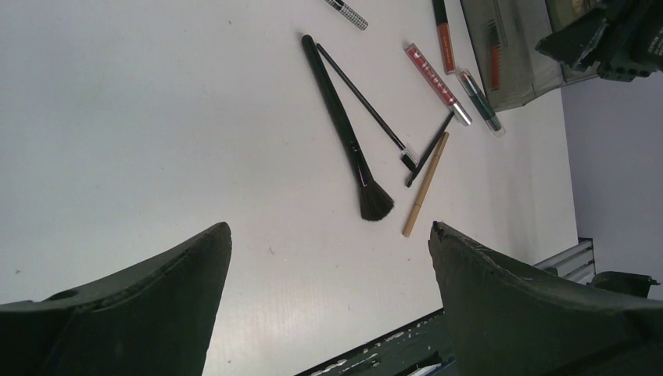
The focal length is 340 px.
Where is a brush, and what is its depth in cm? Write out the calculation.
Pixel: (408, 160)
Edge pixels: (328, 52), (415, 168)
Apparent size = √((415 − 328)² + (168 − 52)²) = 145 px
Actual size ≈ 16.1 cm
Distance = focal length × actual size ÷ apparent size = 340 × 16.1 ÷ 145 = 37.8 cm
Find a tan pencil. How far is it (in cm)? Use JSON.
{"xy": [415, 211], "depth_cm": 38.8}
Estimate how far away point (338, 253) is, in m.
0.323
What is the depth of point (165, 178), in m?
0.237
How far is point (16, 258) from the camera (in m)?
0.188
